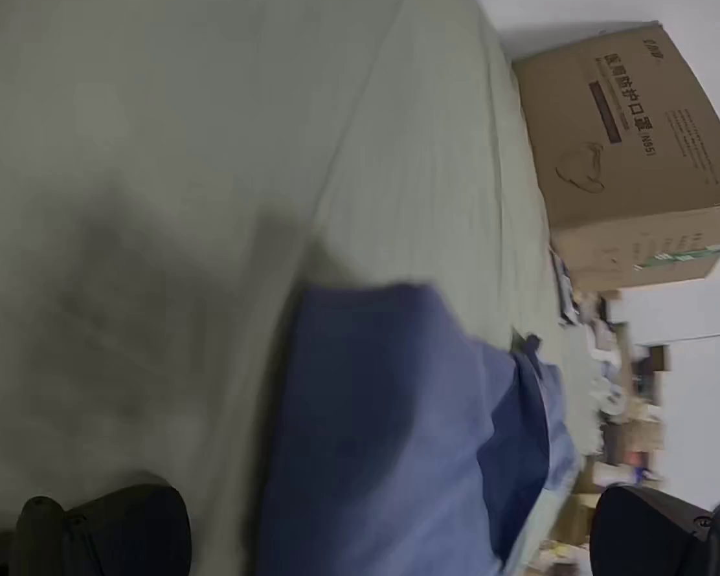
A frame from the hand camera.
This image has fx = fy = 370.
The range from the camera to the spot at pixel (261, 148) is 13cm.
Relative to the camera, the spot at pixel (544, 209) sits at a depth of 74cm.
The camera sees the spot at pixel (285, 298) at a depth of 12cm.
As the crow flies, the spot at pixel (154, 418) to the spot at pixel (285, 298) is 6cm.
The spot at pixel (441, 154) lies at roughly 26cm from the camera.
